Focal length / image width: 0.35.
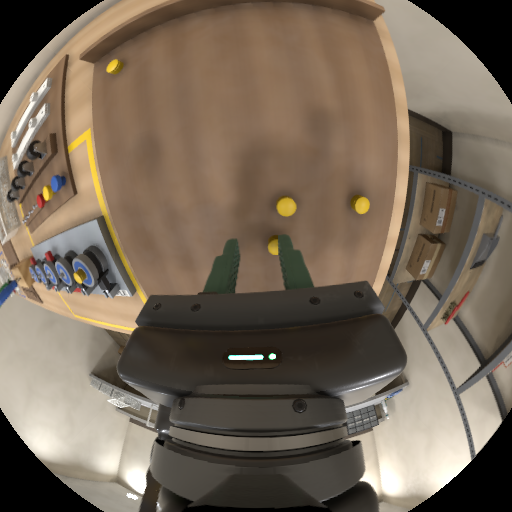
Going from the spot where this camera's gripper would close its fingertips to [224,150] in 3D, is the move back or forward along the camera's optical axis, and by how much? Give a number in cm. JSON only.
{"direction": "back", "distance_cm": 2.0}

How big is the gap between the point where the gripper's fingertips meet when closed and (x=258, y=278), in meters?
0.066

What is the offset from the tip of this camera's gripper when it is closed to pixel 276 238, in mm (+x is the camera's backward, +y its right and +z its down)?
(-16, 18, -9)

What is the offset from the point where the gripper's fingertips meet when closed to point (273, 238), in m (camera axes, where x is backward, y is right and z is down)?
(-0.018, 0.015, -0.009)

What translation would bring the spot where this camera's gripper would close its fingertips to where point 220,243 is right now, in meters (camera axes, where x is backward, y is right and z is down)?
(-0.031, -0.041, -0.005)

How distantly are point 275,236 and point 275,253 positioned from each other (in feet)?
0.058

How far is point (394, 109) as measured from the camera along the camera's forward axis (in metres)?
0.104

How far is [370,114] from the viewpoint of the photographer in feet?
0.373

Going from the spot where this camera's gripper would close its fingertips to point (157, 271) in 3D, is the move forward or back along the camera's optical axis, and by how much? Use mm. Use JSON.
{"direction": "forward", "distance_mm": 54}

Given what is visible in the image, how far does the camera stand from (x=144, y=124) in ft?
0.403

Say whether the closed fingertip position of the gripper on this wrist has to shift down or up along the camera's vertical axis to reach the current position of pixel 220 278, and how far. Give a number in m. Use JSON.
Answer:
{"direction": "down", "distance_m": 0.023}

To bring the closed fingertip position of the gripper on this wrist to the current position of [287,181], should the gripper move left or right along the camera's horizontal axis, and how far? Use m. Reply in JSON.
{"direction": "right", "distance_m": 0.028}

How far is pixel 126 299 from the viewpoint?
0.873ft

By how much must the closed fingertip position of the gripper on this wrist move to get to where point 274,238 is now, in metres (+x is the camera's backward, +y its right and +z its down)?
(-0.017, 0.016, -0.009)

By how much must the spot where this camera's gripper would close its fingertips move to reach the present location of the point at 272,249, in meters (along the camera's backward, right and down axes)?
(-0.018, 0.014, 0.002)

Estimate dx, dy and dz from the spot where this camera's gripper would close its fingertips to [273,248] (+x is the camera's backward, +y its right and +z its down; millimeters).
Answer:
(-17, 15, 1)

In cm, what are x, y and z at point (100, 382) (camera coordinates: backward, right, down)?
(-123.9, -197.4, 160.6)

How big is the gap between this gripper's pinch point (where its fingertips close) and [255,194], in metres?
0.050
